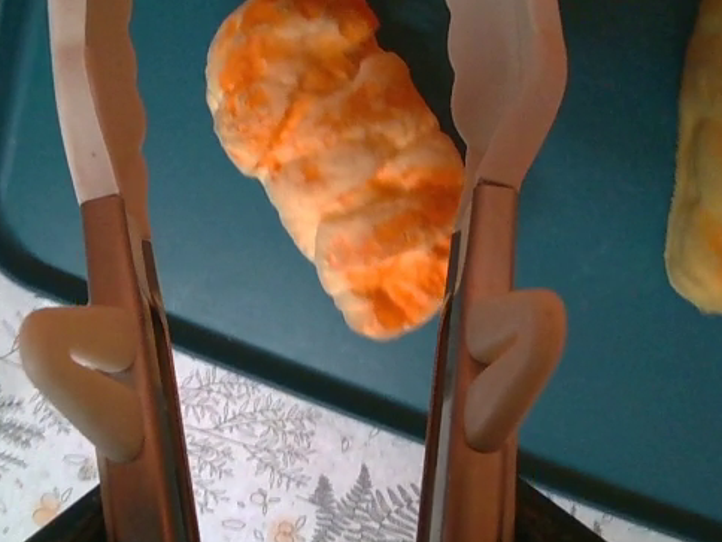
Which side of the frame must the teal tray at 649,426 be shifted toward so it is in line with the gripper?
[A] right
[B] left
B
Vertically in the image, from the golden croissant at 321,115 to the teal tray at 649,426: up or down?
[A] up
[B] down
B
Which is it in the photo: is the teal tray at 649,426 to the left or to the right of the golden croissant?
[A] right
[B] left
A
